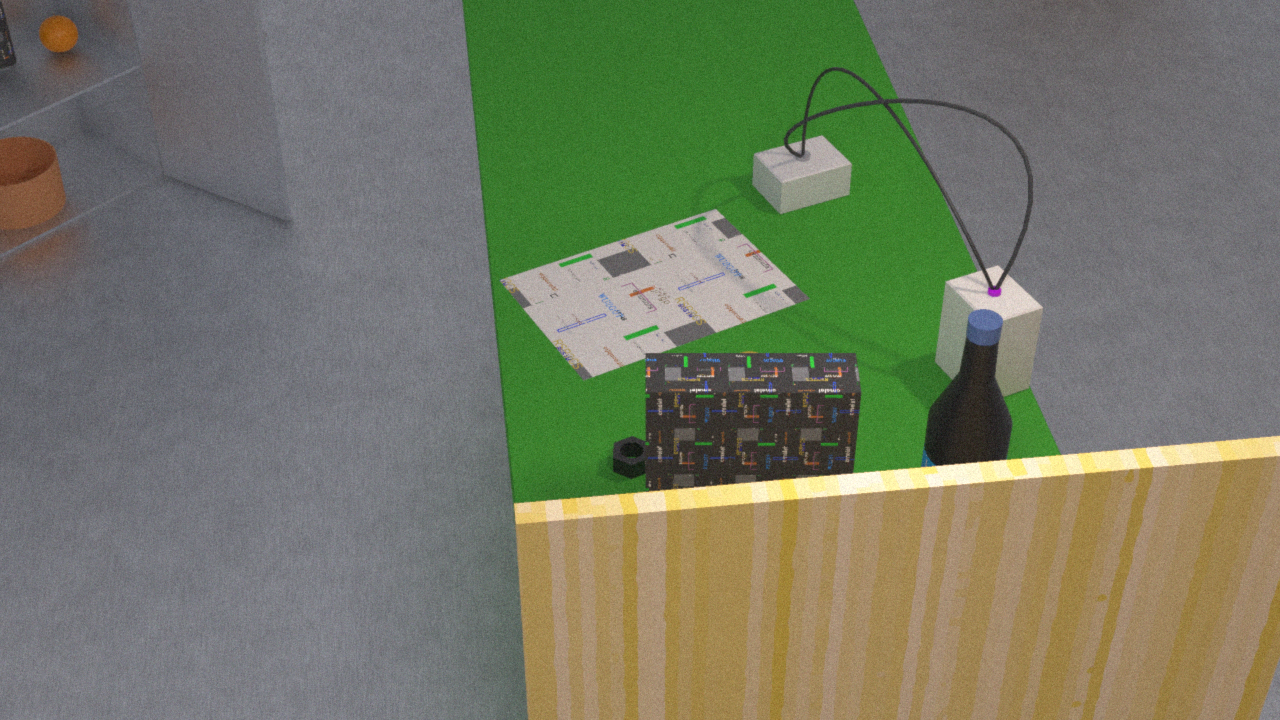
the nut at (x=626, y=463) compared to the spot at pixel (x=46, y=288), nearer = the nut at (x=626, y=463)
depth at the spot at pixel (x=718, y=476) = 1.56m
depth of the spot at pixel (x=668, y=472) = 1.56m
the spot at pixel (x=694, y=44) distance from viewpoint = 2.52m
